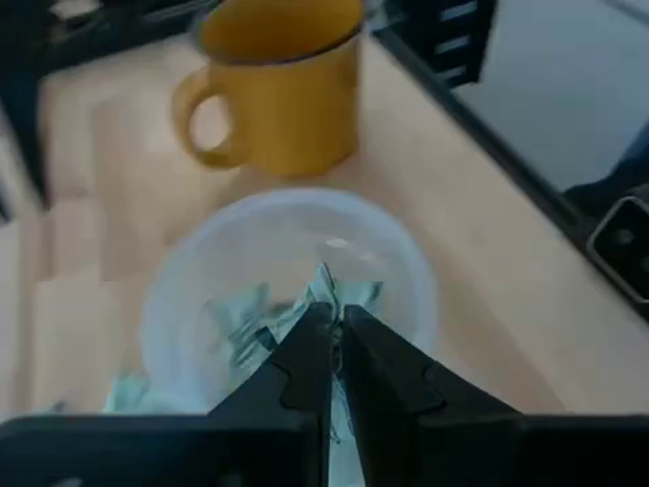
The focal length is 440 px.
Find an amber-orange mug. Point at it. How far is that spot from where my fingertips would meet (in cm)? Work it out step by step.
Where the fingertips would meet: at (337, 324), depth ≈ 11.0 cm
Amber-orange mug: at (281, 81), depth ≈ 25.1 cm
Forward = object depth − fingertip depth = 25.1 − 11.0 = 14.1 cm
Right of the fingertips ≈ -1.9 cm
Down from the fingertips ≈ -11.4 cm
Distance = √(forward² + right² + down²) = √(14.1² + (-1.9)² + (-11.4)²) = 18.2 cm
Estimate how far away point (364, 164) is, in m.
0.31
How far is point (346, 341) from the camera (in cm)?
9.1
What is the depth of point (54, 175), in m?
0.35
